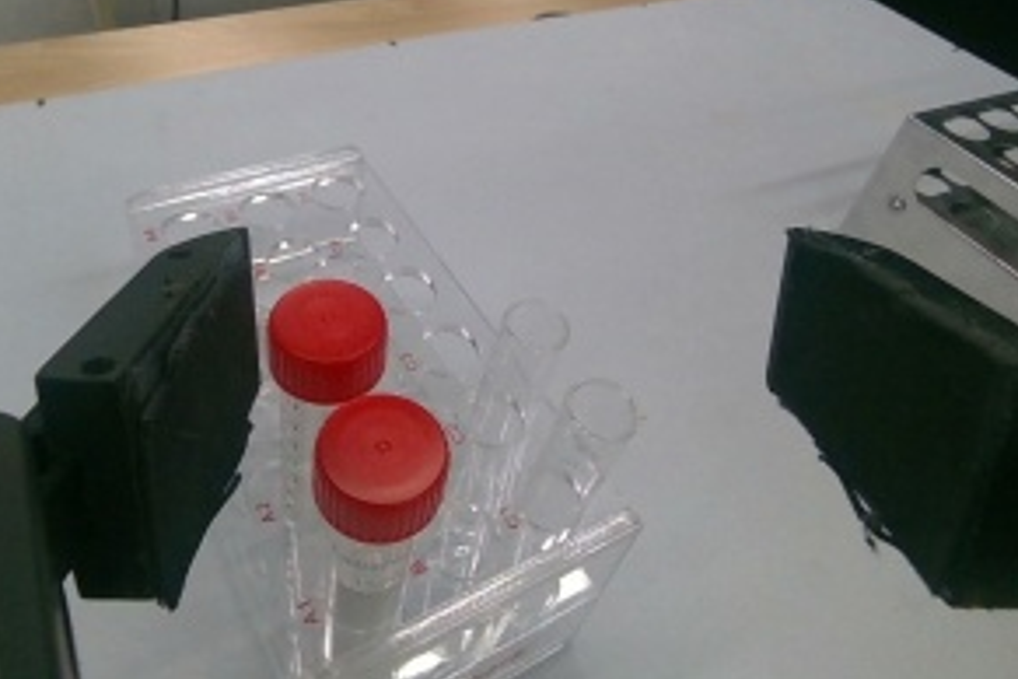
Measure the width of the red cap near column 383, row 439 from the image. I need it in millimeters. 19
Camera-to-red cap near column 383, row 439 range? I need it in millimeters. 117
